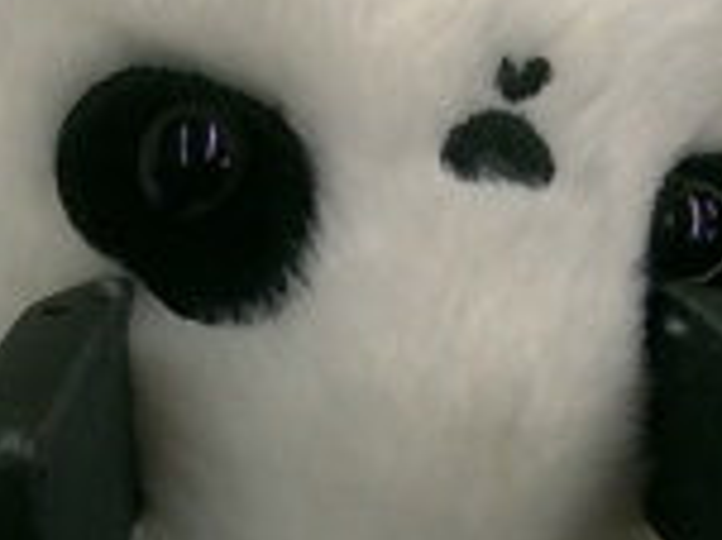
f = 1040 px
The image puts the surface at (600, 346) at a depth of 0.082 metres.
Along the camera's viewing axis, the surface at (160, 250) is 0.085 metres out.
The segment joining the surface at (83, 136) and the surface at (394, 403) has a length of 0.033 metres.
The distance between the lens and the surface at (580, 93) is 0.080 metres.
The z-distance from the camera to the surface at (83, 136) is 0.084 metres.
From the viewpoint of this photo, the surface at (394, 403) is 0.078 metres away.
The surface at (274, 279) is at a depth of 0.080 metres.
